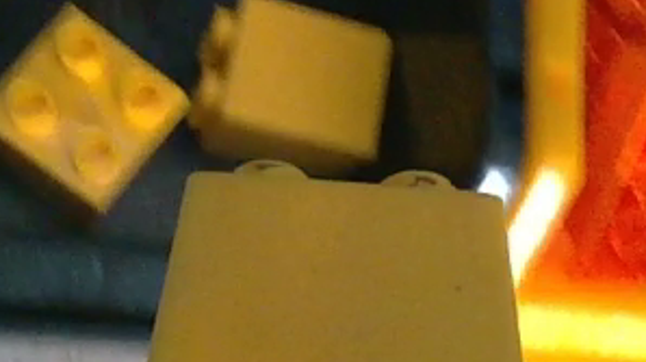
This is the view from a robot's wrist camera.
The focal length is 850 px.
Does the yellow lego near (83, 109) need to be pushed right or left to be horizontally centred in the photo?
right
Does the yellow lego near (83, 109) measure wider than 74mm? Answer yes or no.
no
